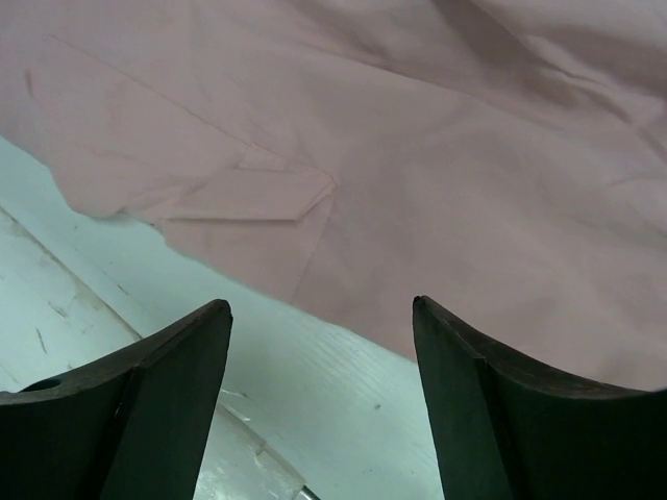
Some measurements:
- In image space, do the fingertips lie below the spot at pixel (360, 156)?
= yes
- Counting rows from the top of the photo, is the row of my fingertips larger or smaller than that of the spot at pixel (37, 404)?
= smaller
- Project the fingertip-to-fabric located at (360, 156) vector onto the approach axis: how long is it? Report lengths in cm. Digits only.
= 11.7
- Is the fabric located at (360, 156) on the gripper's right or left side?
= right
